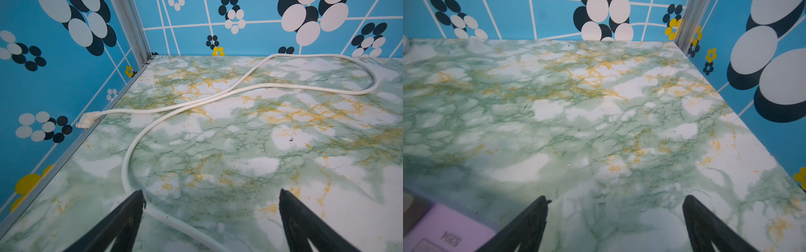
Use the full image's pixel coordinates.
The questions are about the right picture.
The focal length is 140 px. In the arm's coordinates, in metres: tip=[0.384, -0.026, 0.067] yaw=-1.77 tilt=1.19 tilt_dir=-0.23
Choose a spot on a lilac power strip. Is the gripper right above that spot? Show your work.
Lilac power strip: pixel (446, 229)
Spot straight below the gripper: (608, 217)
Error right in the image ≈ -0.106 m
Error up in the image ≈ -0.014 m
Image right, in the arm's axes = (cos(yaw), sin(yaw)) = (cos(-1.77), sin(-1.77)) = (-0.198, -0.980)
Image up, in the arm's axes = (-sin(yaw), cos(yaw)) = (0.980, -0.198)
Move = error right * image right + error up * image up = -0.106 * (-0.198, -0.980) + (-0.014) * (0.980, -0.198) = (0.007, 0.107) m
Target = tip + move = (0.384, -0.026) + (0.007, 0.107) = (0.391, 0.081) m
Length of the move = sqrt(0.007^2 + 0.107^2) = 0.107 m
Lined up (within 0.02 m)? 0.107 >= 0.02, so no
